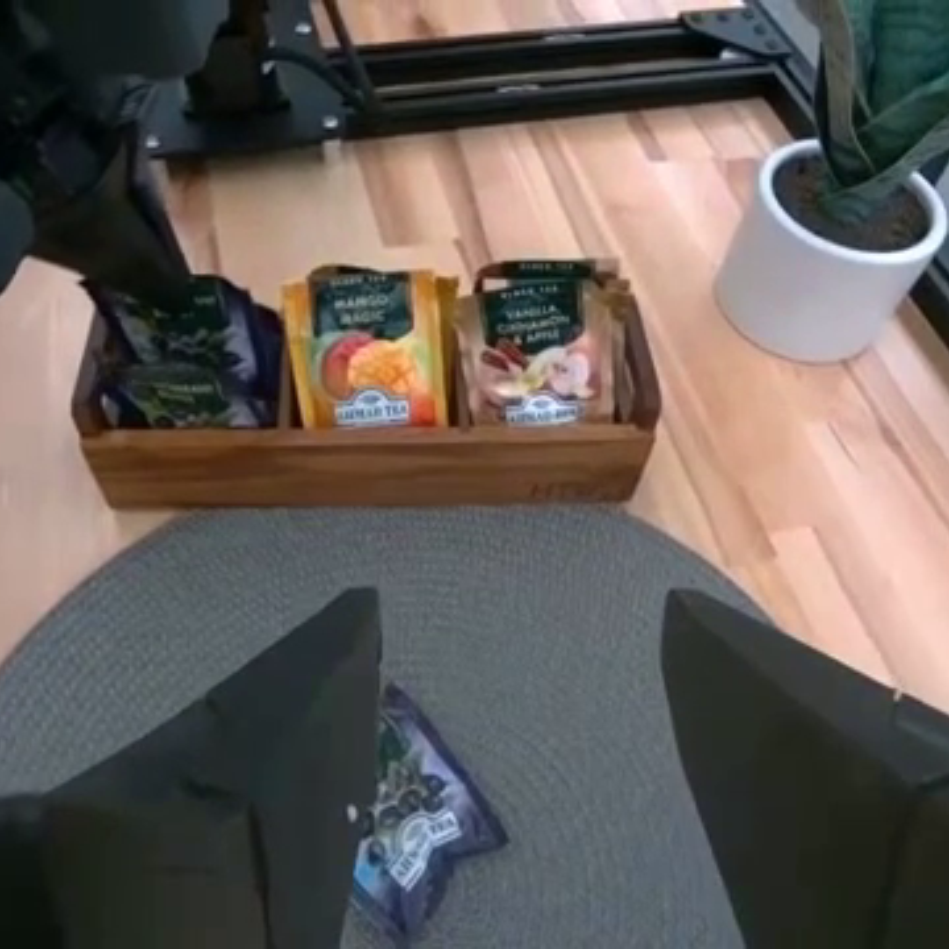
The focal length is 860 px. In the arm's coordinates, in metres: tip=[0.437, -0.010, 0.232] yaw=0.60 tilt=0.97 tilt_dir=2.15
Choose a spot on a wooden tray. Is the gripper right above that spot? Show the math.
Wooden tray: pixel (286, 465)
Going straight down, the gripper lands at: (456, 916)
Offset right in the picture ≈ -0.078 m
Offset up in the picture ≈ 0.173 m
Picture right, in the arm's axes = (cos(yaw), sin(yaw)) = (cos(0.60), sin(0.60)) = (0.825, 0.565)
Picture up, in the arm's axes = (-sin(yaw), cos(yaw)) = (-0.565, 0.825)
Move = offset right × picture right + offset up × picture up = -0.078 × (0.825, 0.565) + 0.173 × (-0.565, 0.825) = (-0.162, 0.099) m
New position = tip + move = (0.437, -0.010) + (-0.162, 0.099) = (0.275, 0.089) m
Length of the move = √((-0.162)² + 0.099²) = 0.190 m
Lined up (within 0.02 m)? 0.190 ≥ 0.02, so no
